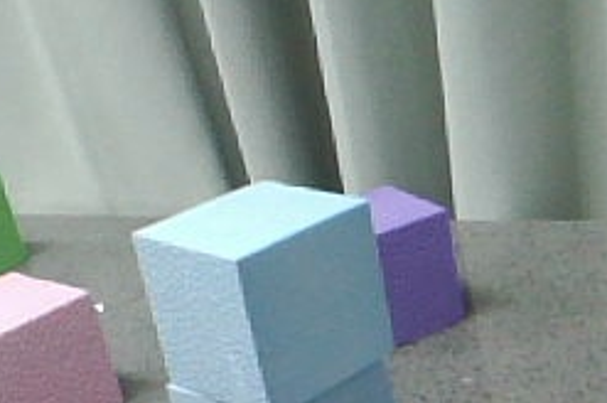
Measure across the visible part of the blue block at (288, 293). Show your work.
Real span ≈ 8.1 cm
Opposite edges: (159, 328), (380, 270)
Span in pixels = √((380 - 159)² + (328 - 270)²) = 228 px
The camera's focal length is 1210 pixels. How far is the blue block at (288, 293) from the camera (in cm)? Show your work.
Depth = focal length · real span / span in pixels = 1210 · 8.1 / 228 = 43.0 cm
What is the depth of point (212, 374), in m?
0.426
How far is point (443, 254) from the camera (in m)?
0.592
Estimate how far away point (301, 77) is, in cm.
78.1
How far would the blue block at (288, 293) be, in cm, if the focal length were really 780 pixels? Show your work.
Depth = focal length · real span / span in pixels = 780 · 8.1 / 228 = 27.7 cm
